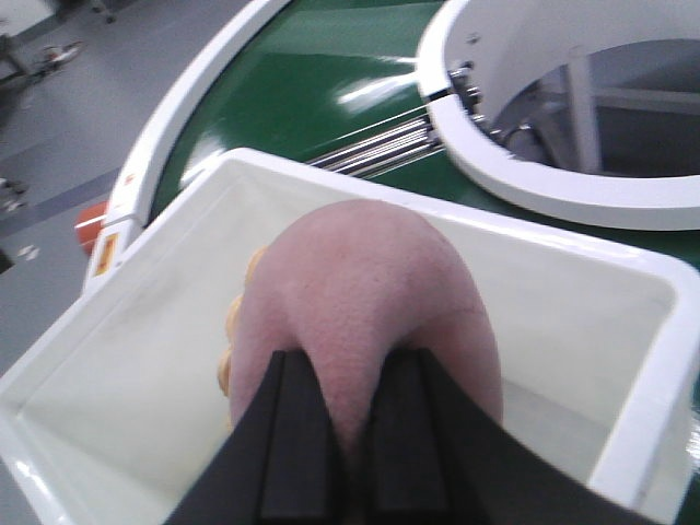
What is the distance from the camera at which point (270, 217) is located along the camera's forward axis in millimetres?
507

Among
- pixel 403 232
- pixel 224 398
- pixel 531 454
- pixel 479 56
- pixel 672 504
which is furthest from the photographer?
pixel 479 56

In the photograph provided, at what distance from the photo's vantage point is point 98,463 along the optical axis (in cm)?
42.1

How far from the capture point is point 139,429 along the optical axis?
45.9 centimetres

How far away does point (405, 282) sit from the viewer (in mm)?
111

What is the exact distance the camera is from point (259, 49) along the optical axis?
1.178 m

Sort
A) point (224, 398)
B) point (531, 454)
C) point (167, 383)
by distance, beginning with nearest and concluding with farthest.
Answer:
point (531, 454)
point (167, 383)
point (224, 398)

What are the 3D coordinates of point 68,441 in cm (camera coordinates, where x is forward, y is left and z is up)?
(40.9, 20.9, -14.4)

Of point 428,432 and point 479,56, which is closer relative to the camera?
point 428,432

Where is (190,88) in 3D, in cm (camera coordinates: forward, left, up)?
(106.3, 30.8, 31.0)

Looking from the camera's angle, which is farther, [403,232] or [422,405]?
[403,232]

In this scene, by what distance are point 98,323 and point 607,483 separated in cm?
35.7

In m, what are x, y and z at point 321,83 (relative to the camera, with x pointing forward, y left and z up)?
(0.979, 0.051, 0.294)

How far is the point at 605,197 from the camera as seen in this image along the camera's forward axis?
536 mm

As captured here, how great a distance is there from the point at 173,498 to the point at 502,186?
0.446 metres

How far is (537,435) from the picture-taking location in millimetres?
424

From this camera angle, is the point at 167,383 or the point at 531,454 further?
the point at 167,383

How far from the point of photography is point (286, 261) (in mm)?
121

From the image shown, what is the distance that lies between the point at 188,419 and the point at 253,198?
8.16 inches

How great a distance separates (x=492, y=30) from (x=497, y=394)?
90.5 cm

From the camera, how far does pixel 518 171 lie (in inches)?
23.72

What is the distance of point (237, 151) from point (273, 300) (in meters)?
0.376

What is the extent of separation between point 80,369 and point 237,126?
2.171ft
